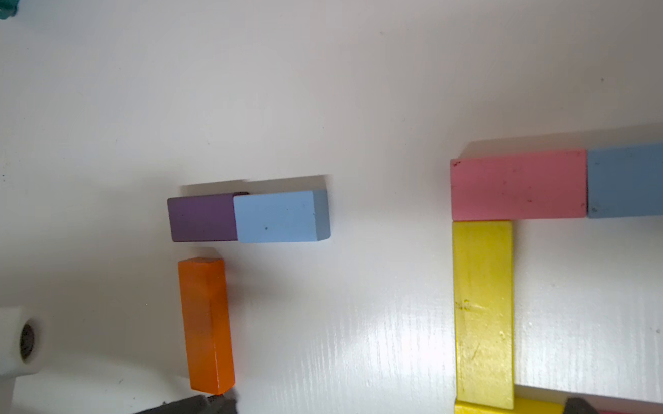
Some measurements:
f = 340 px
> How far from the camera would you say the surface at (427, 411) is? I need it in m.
~0.185 m
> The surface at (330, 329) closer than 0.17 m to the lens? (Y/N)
N
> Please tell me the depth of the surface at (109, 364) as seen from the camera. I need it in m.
~0.324 m
